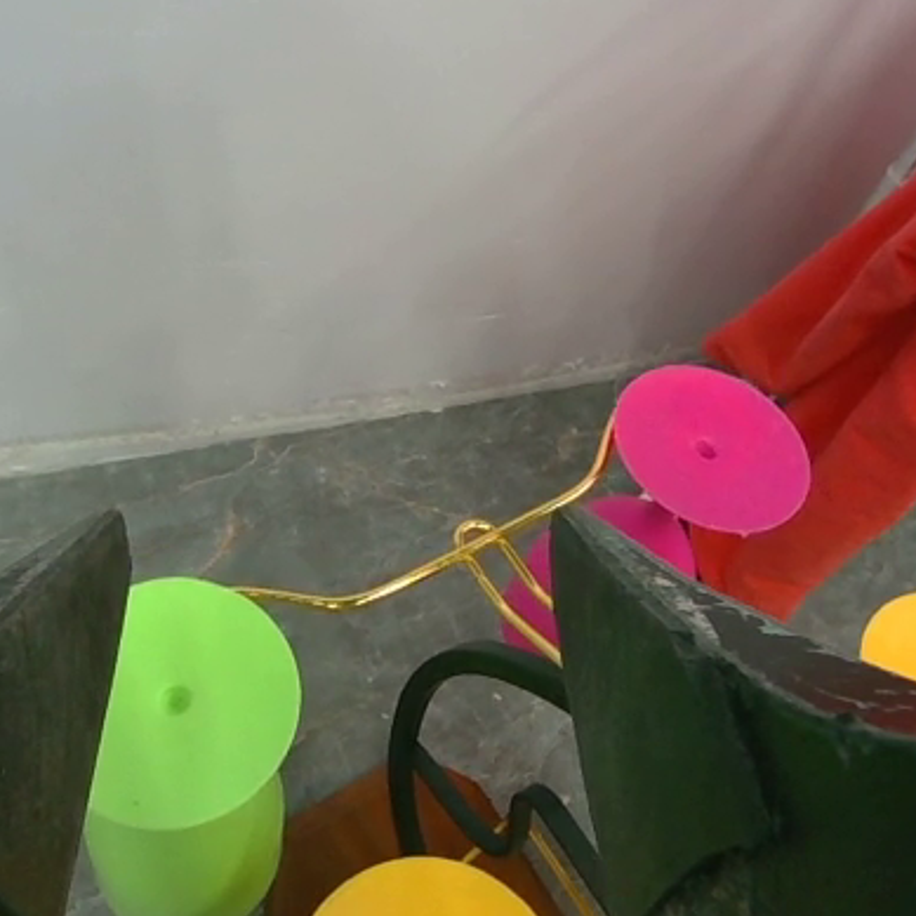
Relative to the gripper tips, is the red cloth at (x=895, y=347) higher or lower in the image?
In the image, the red cloth at (x=895, y=347) appears higher than the gripper tips.

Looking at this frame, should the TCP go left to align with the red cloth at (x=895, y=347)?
no

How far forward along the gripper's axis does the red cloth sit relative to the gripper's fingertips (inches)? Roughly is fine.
9 in or so.

